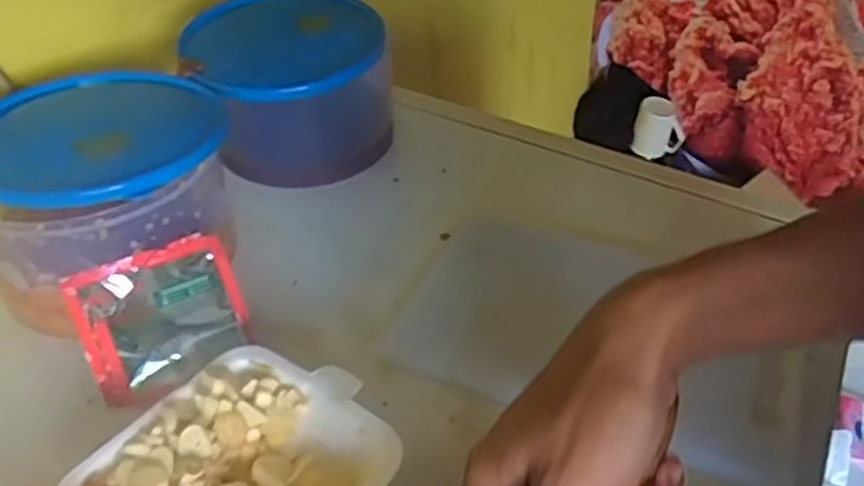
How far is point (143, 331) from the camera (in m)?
0.432
